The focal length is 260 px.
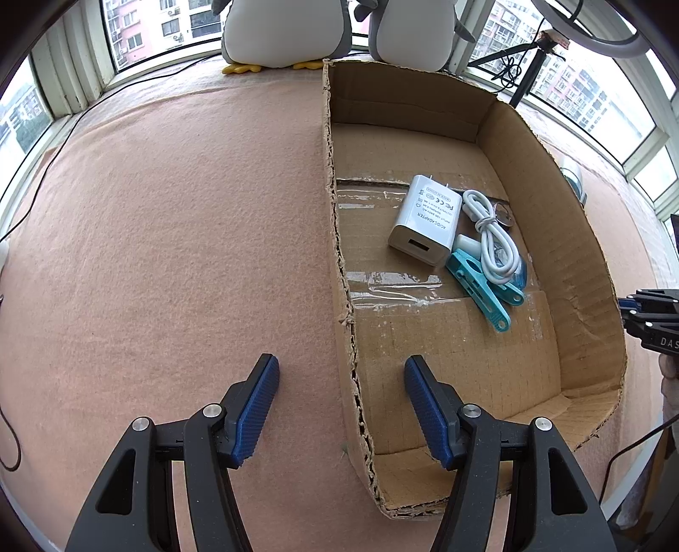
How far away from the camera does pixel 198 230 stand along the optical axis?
5.65 inches

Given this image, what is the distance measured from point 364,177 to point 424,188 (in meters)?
0.044

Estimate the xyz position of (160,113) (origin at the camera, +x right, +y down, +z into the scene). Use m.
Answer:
(-0.204, -0.199, 0.192)

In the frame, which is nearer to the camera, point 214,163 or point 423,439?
point 423,439

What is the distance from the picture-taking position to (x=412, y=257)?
148 millimetres

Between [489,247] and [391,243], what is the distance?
0.058 metres

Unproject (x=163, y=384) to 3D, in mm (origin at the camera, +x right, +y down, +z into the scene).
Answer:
(-94, 50, 109)

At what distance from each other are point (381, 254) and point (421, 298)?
1.30 inches

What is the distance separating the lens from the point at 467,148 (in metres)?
0.202

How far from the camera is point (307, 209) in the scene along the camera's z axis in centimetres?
15.7

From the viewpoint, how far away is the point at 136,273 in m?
0.128

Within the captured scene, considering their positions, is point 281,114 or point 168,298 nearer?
point 168,298

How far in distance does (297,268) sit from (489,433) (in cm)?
12.0

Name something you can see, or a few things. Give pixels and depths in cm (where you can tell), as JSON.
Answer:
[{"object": "coiled white cable", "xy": [492, 234]}, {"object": "white charger", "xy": [425, 221], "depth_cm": 13.3}]

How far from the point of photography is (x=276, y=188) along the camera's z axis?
0.162 meters

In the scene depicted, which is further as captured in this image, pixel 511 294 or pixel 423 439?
pixel 511 294

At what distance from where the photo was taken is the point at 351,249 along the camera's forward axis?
0.479ft

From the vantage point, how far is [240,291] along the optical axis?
13.4 cm
